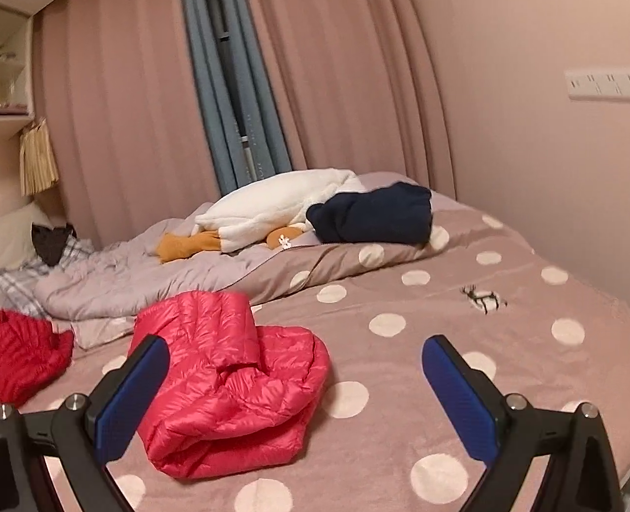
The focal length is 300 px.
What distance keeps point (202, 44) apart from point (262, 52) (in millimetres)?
357

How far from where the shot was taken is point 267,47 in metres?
1.309

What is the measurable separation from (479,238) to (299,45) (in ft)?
4.297

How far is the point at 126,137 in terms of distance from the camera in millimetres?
1359

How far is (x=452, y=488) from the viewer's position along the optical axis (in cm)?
22.0

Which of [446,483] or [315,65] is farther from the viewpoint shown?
[315,65]

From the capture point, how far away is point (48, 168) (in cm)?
121.1

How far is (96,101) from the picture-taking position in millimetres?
1223

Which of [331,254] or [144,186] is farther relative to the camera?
[144,186]

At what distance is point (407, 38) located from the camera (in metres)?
1.350

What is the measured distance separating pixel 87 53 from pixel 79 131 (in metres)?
0.505

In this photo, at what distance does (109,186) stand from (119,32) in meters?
0.956

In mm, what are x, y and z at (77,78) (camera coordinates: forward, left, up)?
(1135, 1358, 1048)

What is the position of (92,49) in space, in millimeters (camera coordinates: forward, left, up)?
(1109, 1285, 1230)

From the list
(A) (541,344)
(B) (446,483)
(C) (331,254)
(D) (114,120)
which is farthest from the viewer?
(D) (114,120)

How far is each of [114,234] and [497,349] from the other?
1824 millimetres

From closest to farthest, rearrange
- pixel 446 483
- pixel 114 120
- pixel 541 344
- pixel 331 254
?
1. pixel 446 483
2. pixel 541 344
3. pixel 331 254
4. pixel 114 120

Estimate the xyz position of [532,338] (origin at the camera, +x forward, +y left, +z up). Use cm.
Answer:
(38.6, -35.2, -13.0)

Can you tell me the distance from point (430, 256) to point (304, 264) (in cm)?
32.6

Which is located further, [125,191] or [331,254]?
[125,191]

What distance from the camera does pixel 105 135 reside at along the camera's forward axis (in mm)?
1306

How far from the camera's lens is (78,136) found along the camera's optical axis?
125.0 cm

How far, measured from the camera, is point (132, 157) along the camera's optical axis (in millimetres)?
1400
